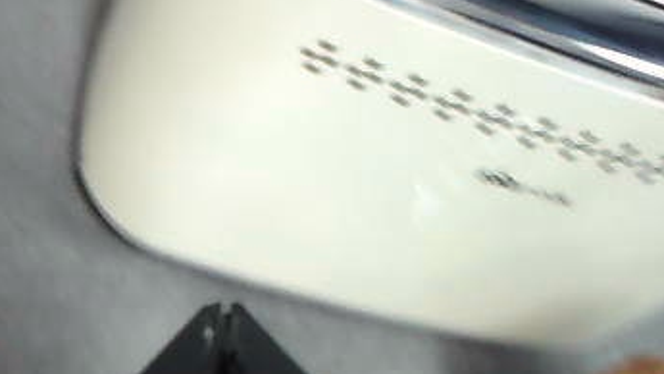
To face the toaster head-on, the arm should shift in its camera frame up.
The lateral offset of the toaster from the gripper fingertips is 0.059 m right.
